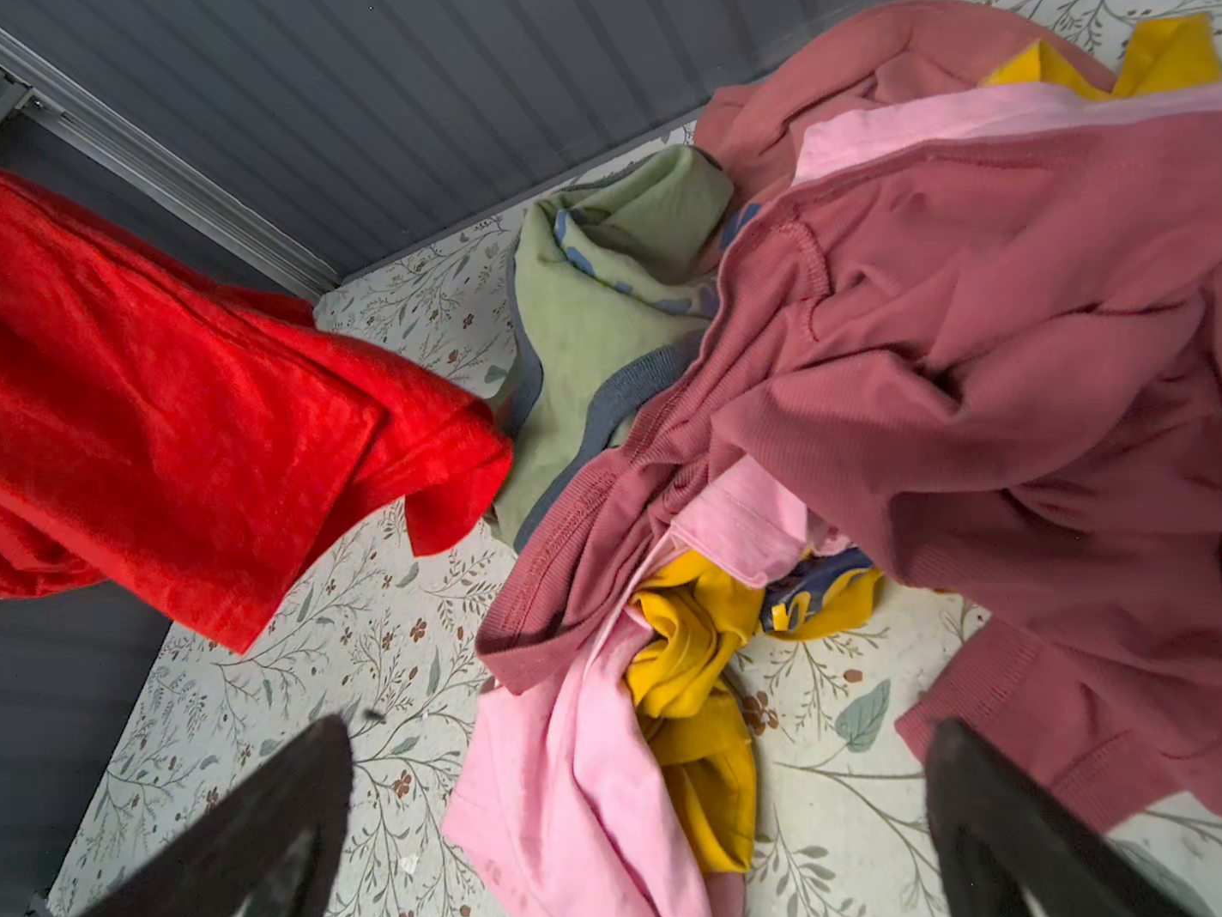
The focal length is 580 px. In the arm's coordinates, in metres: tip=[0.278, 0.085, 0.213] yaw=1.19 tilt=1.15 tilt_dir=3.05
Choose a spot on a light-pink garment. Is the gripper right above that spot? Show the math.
Light-pink garment: at (1021, 107)
Where the gripper would land: (897, 801)
Gap right in the picture: about 0.125 m
Gap up in the picture: about 0.228 m
Picture right, in the arm's axes = (cos(yaw), sin(yaw)) = (cos(1.19), sin(1.19)) = (0.372, 0.928)
Picture up, in the arm's axes = (-sin(yaw), cos(yaw)) = (-0.928, 0.372)
Move = gap right * picture right + gap up * picture up = 0.125 * (0.372, 0.928) + 0.228 * (-0.928, 0.372) = (-0.165, 0.201) m
Target = tip + move = (0.278, 0.085) + (-0.165, 0.201) = (0.113, 0.286) m
Length of the move = sqrt((-0.165)^2 + 0.201^2) = 0.260 m
Lined up (within 0.02 m)? 0.260 >= 0.02, so no
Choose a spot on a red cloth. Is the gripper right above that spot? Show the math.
Red cloth: at (117, 419)
Where the gripper would land: (897, 801)
Gap right in the picture: about -0.224 m
Gap up in the picture: about 0.120 m
Picture right, in the arm's axes = (cos(yaw), sin(yaw)) = (cos(1.19), sin(1.19)) = (0.372, 0.928)
Picture up, in the arm's axes = (-sin(yaw), cos(yaw)) = (-0.928, 0.372)
Move = gap right * picture right + gap up * picture up = -0.224 * (0.372, 0.928) + 0.120 * (-0.928, 0.372) = (-0.195, -0.163) m
Target = tip + move = (0.278, 0.085) + (-0.195, -0.163) = (0.083, -0.078) m
Length of the move = sqrt((-0.195)^2 + (-0.163)^2) = 0.254 m
Lined up (within 0.02 m)? 0.254 >= 0.02, so no
